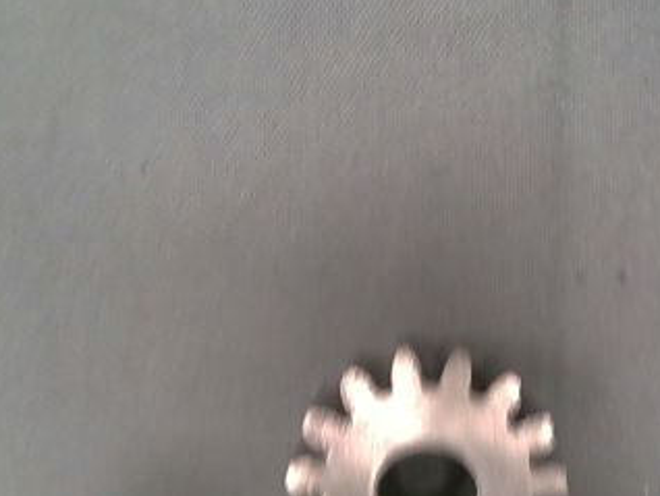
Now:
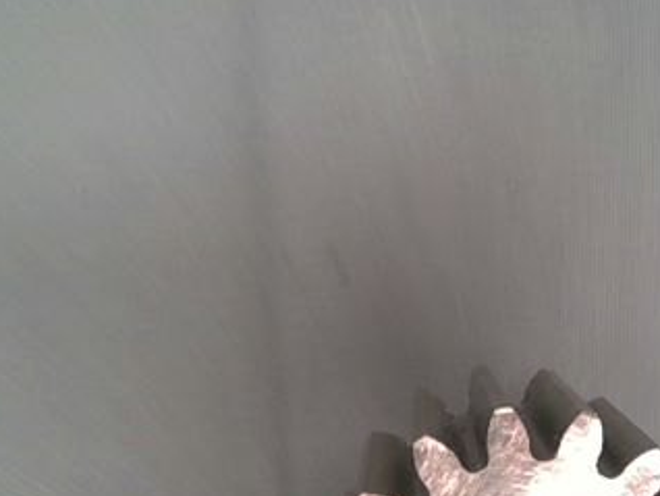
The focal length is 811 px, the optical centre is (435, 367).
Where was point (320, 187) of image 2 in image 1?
[598, 183]
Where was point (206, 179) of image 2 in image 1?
[493, 170]
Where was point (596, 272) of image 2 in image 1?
out of view
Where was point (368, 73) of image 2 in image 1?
[651, 76]
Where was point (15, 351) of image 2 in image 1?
[305, 323]
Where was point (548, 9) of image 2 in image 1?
out of view
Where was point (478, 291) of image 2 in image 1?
out of view
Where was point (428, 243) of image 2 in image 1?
out of view
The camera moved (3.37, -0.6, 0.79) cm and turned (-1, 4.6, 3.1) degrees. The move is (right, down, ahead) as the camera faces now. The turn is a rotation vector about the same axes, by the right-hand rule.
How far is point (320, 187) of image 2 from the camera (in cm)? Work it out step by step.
Same point in image 1: (598, 183)
Lens distortion: small
Corrected for the turn = (598, 183) rotated by (1, -4.6, -3.1) degrees = (521, 164)
Parallax in x = 521 − 320 = 201 px
Pixels from centre = 521 − 435 = 86 px
Depth = (focal length × move right − pixels from centre × move ahead) ÷ parallax = (811 × 3.37 − 86 × 0.79) ÷ 201 = (2733.07 − 67.94) ÷ 201 = 2665.13 ÷ 201 = 13.3 cm
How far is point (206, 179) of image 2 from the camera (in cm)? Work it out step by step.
Same point in image 1: (493, 170)
Lens distortion: small
Corrected for the turn = (493, 170) rotated by (1, -4.6, -3.1) degrees = (417, 154)
Parallax in x = 417 − 206 = 211 px
Pixels from centre = 417 − 435 = -18 px
Depth = (focal length × move right − pixels from centre × move ahead) ÷ parallax = (811 × 3.37 − (-18) × 0.79) ÷ 211 = (2733.07 − (-14.22)) ÷ 211 = 2747.29 ÷ 211 = 13.0 cm
